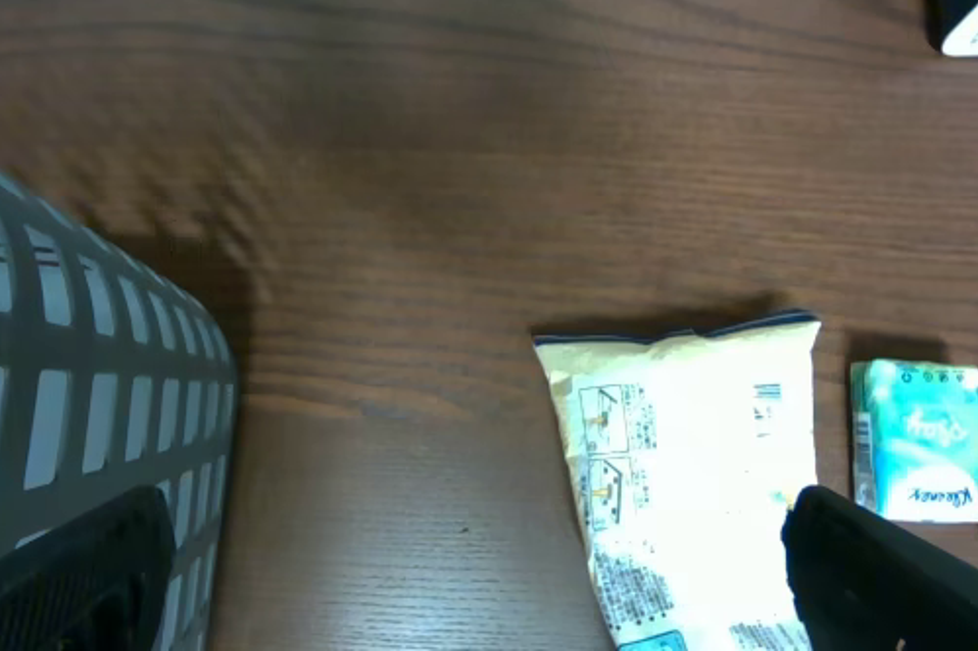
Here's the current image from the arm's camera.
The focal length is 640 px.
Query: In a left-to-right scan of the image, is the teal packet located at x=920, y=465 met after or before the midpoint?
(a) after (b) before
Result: a
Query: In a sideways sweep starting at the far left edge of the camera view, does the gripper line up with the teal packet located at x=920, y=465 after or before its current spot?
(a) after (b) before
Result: a
